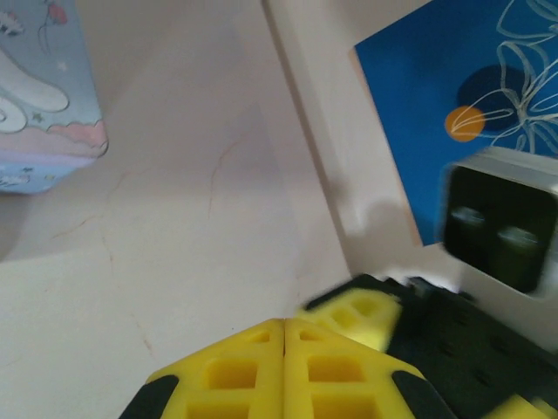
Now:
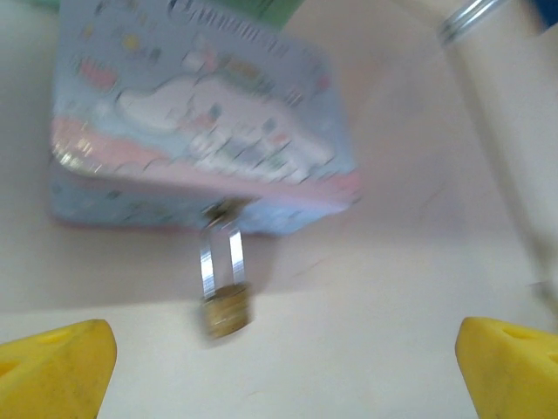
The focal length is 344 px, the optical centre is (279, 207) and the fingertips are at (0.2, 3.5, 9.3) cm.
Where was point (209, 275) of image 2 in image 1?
out of view
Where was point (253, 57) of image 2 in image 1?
out of view
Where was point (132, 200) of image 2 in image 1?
out of view
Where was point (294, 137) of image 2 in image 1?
[2, 78]
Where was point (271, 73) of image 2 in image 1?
out of view
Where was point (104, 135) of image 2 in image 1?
out of view
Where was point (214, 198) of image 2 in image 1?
out of view
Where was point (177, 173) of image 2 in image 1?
out of view
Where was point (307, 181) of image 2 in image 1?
[24, 132]
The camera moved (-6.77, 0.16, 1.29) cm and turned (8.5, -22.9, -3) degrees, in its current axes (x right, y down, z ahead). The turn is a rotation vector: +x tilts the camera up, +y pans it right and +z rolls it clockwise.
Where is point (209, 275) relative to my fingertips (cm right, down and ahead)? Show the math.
Match in image 1: out of view, so can't triangulate
Depth by eye ≈ 22.7 cm
Right of the camera = (x - centre x) × depth / focal length = (209 - 279) × 22.7 / 344 = -4.6 cm
Down from the camera = (y - centre y) × depth / focal length = (275 - 207) × 22.7 / 344 = 4.5 cm
From the fingertips = (right, down, depth) - fingertips = (-4.6, 4.5, 22.7) - (0.2, 3.5, 9.3) = (-4.8, 1.0, 13.4) cm
If I closed now, would that point be between the fingertips? no
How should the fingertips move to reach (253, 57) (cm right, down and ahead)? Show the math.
Match in image 1: out of view, so can't triangulate
Depth by eye ≈ 21.6 cm
Right of the camera = (x - centre x) × depth / focal length = (253 - 279) × 21.6 / 344 = -1.6 cm
Down from the camera = (y - centre y) × depth / focal length = (57 - 207) × 21.6 / 344 = -9.4 cm
From the fingertips = (right, down, depth) - fingertips = (-1.6, -9.4, 21.6) - (0.2, 3.5, 9.3) = (-1.8, -12.9, 12.3) cm
If I closed now, would that point be between the fingertips? no
